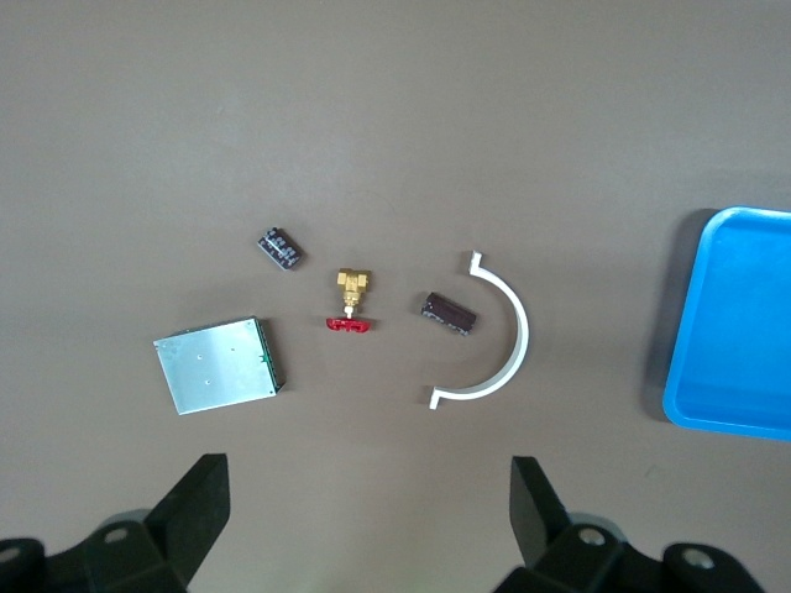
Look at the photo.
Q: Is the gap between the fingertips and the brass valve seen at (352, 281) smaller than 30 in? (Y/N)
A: Y
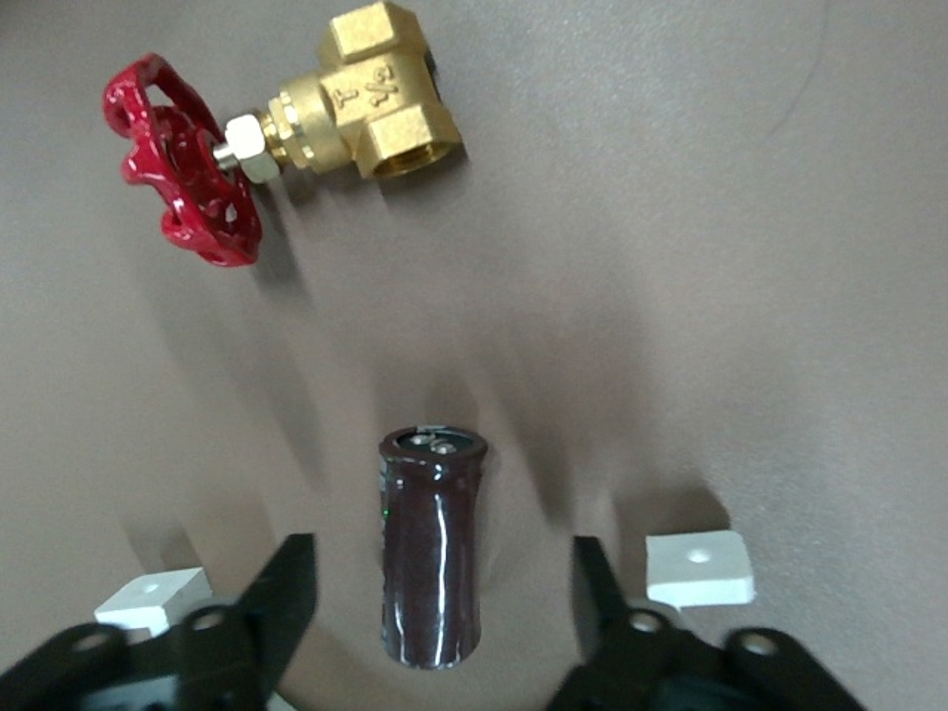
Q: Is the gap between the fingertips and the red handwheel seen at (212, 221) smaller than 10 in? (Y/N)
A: Y
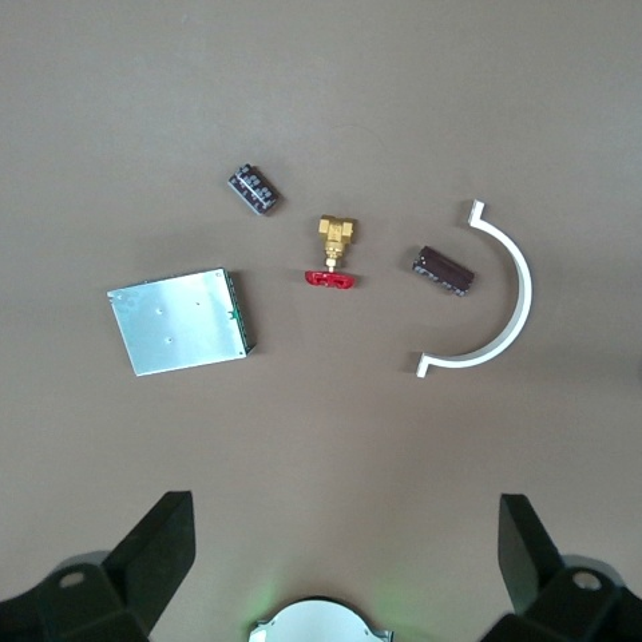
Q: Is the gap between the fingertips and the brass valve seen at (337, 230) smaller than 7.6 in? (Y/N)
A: N
